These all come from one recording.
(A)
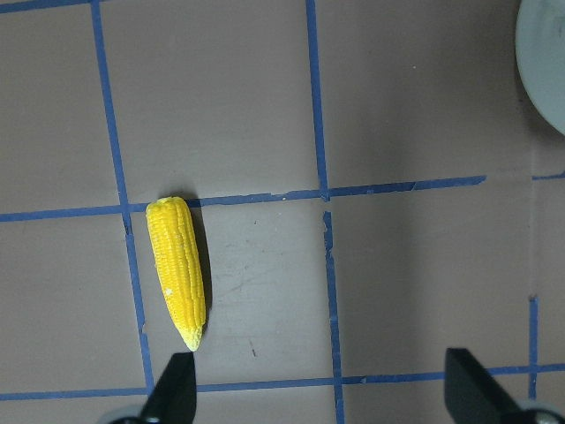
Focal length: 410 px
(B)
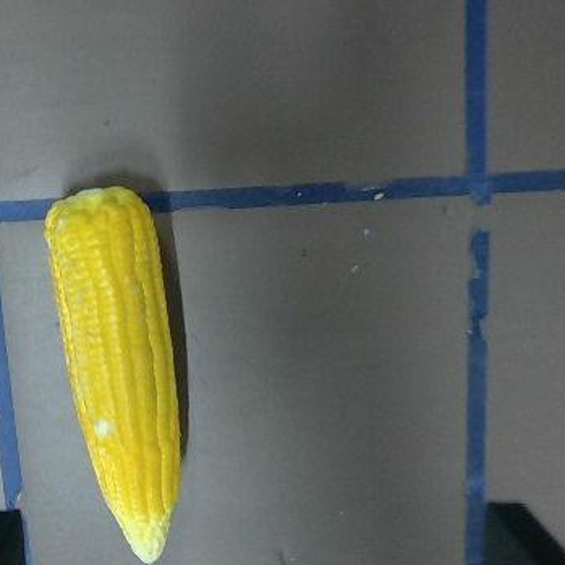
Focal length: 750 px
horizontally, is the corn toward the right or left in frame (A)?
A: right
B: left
B
